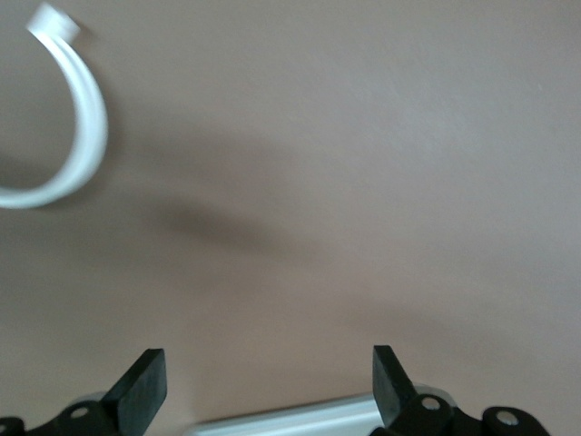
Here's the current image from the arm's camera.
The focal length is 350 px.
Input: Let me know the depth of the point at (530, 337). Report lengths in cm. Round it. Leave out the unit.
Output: 39
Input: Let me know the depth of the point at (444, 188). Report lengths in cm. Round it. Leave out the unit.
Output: 34
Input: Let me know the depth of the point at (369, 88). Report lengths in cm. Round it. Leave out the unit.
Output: 31
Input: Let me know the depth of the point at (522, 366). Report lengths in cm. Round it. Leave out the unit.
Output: 41
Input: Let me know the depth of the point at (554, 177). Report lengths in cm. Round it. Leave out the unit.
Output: 34
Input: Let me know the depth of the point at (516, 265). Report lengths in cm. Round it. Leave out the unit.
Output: 37
